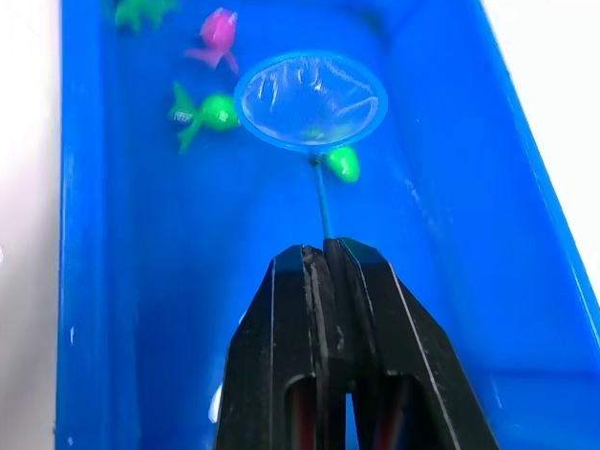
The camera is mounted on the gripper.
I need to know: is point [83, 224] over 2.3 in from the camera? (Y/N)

Y.

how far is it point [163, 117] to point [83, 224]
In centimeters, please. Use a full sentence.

Measured point to point, point [163, 117] and point [83, 224] are 9.8 cm apart.

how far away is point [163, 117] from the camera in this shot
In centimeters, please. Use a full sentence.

The z-distance from the camera to point [163, 117] is 18.2 cm.

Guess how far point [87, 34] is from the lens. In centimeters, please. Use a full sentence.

In this image, the depth of point [87, 34] is roughly 12.0 cm.

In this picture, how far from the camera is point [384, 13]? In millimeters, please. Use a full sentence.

The estimated depth of point [384, 13] from the camera is 239 mm.

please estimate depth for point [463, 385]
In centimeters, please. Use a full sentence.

Point [463, 385] lies at roughly 5.7 cm from the camera.

